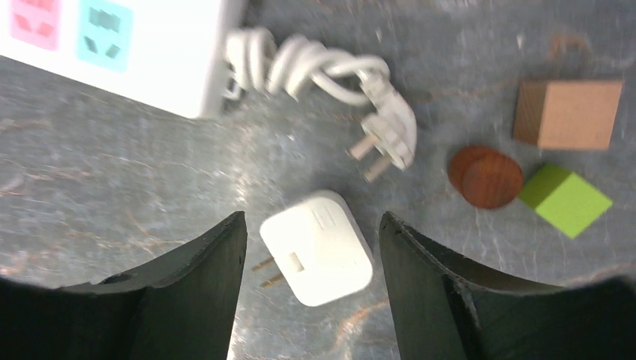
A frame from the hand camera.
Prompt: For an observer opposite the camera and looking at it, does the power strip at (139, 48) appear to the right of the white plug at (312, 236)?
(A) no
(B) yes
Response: (B)

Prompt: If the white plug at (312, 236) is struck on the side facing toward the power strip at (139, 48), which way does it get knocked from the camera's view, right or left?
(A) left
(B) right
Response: (B)

